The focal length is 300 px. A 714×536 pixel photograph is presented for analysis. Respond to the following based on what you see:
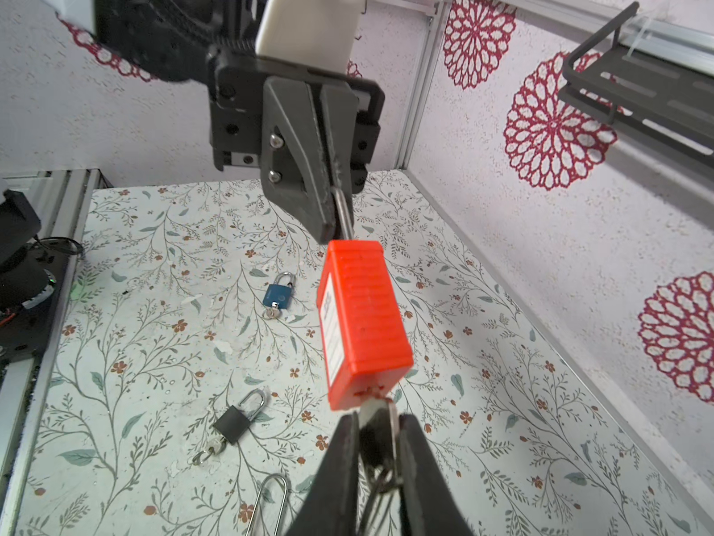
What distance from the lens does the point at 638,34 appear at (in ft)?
1.151

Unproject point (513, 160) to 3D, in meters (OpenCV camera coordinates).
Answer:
(0.323, -0.207, 0.585)

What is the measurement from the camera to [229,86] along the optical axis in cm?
15.5

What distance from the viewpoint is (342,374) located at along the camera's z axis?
0.304 ft

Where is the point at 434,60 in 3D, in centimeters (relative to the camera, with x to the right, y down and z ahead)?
(20.0, -49.5, 73.6)

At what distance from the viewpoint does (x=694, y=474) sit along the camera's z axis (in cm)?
40.6

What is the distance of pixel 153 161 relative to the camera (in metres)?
0.692

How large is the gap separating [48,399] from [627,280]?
2.593 feet

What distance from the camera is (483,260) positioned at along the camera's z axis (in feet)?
2.203

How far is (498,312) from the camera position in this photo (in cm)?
55.8

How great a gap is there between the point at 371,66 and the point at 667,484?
0.903 meters

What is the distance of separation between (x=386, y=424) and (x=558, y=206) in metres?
0.583

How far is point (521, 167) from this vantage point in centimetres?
57.3

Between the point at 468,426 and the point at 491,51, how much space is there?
66.3 cm

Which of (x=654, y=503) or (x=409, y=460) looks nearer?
(x=409, y=460)

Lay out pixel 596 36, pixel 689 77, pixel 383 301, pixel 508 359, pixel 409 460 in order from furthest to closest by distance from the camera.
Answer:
pixel 508 359
pixel 596 36
pixel 689 77
pixel 383 301
pixel 409 460

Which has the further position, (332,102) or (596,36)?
(596,36)

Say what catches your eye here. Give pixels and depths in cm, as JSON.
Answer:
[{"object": "small silver key", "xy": [378, 418], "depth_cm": 9.0}]
